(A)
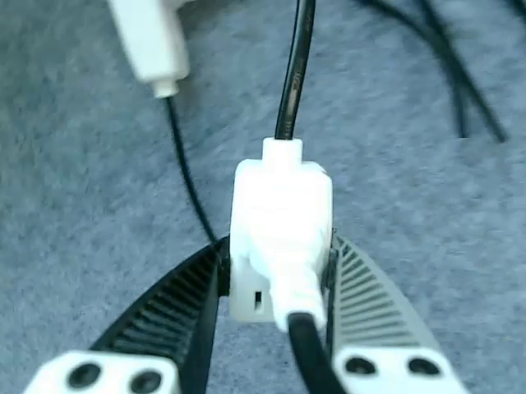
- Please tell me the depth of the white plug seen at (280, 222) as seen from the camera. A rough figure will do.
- Seen from the camera, the white plug seen at (280, 222) lies at a depth of 12 cm.
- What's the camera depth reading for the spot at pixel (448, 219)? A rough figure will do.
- From where the picture was taken, the spot at pixel (448, 219) is about 18 cm away.
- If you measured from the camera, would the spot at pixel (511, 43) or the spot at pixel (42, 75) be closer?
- Of the spot at pixel (511, 43) and the spot at pixel (42, 75), the one in front from the camera's view is the spot at pixel (511, 43).
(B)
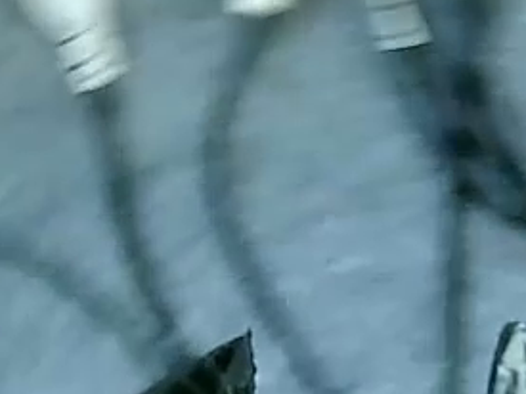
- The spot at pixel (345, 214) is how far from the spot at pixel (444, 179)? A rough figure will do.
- The distance of the spot at pixel (444, 179) from the spot at pixel (345, 214) is about 3 cm.
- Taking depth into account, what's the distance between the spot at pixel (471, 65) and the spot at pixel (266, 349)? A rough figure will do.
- The spot at pixel (266, 349) lies at a distance from the spot at pixel (471, 65) of about 10 cm.
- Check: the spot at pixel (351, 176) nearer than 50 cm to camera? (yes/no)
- yes
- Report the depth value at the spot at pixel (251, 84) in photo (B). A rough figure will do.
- From the lens, the spot at pixel (251, 84) in photo (B) is about 24 cm away.
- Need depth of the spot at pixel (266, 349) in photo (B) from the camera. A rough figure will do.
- The range from the camera to the spot at pixel (266, 349) in photo (B) is 25 cm.
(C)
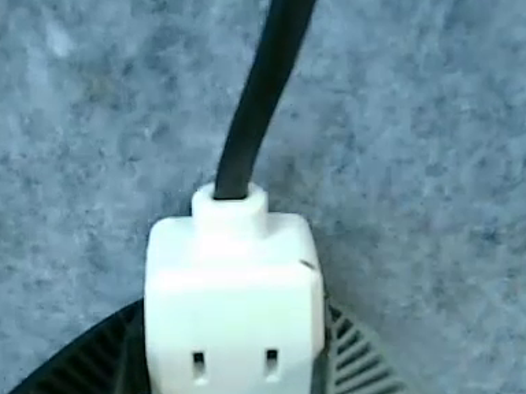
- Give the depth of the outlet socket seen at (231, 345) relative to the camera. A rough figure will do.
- Seen from the camera, the outlet socket seen at (231, 345) lies at a depth of 10 cm.
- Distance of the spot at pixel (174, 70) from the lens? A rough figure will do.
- The camera is separated from the spot at pixel (174, 70) by 10 cm.
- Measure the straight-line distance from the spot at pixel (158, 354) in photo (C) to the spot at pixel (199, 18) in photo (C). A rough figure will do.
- Going straight from the spot at pixel (158, 354) in photo (C) to the spot at pixel (199, 18) in photo (C) covers 6 cm.
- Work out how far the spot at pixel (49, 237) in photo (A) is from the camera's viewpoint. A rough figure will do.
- The camera sees the spot at pixel (49, 237) in photo (A) at a depth of 24 cm.
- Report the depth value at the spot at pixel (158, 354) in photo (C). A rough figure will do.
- Measured from the camera, the spot at pixel (158, 354) in photo (C) is 10 cm away.
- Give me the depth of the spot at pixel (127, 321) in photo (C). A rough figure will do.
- Along the camera's viewing axis, the spot at pixel (127, 321) in photo (C) is 12 cm out.
